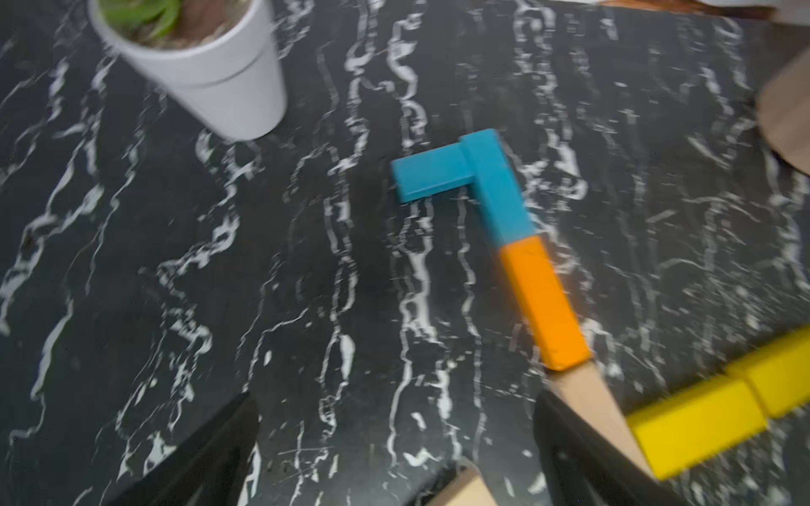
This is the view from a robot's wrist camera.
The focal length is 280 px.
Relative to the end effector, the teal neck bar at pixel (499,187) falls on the right.
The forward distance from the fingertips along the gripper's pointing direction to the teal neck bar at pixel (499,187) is 0.15 m.
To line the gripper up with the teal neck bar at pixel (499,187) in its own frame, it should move 0.08 m to the right and 0.03 m up.
